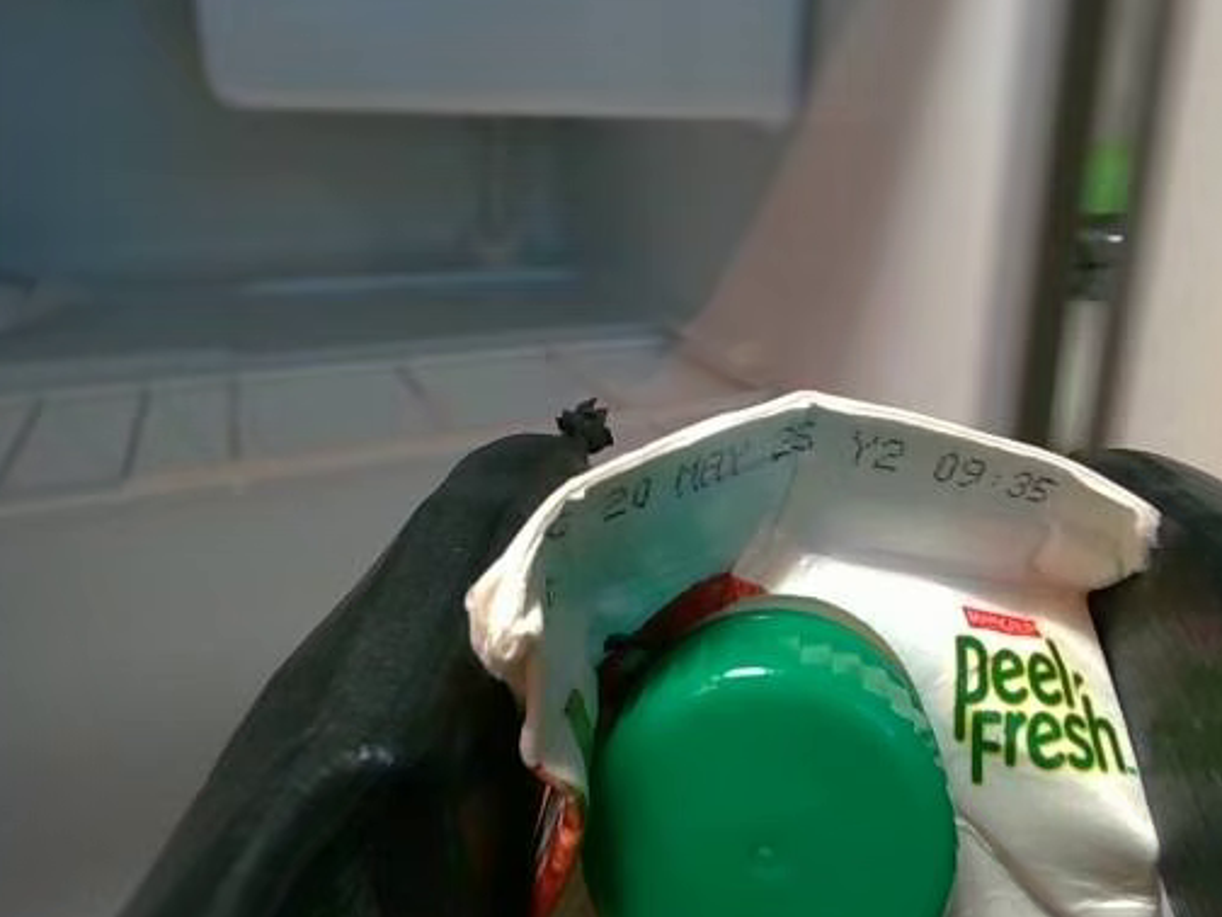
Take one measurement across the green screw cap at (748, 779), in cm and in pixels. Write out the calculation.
Real size: about 2.4 cm
Endpoints: (592, 779), (946, 779)
Apparent size = 946 - 592 = 354 px
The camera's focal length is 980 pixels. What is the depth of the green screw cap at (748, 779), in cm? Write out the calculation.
Distance = focal length * real size / apparent size = 980 * 2.4 / 354 = 6.6 cm
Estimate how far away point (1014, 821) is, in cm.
7.6
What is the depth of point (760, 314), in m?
0.39
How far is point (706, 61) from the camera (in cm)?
31.0
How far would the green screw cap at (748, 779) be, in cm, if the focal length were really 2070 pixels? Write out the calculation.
Distance = focal length * real size / apparent size = 2070 * 2.4 / 354 = 14.0 cm
